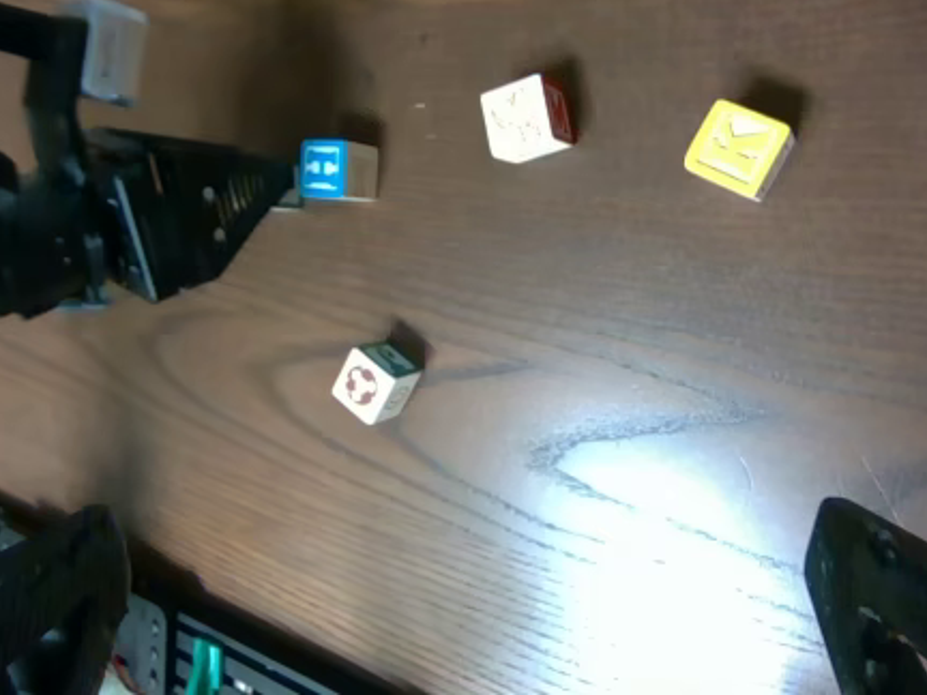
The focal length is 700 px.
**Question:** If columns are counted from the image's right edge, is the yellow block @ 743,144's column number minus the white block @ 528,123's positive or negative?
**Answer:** Negative

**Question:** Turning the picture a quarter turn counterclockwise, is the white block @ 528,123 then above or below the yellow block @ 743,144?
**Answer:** Below

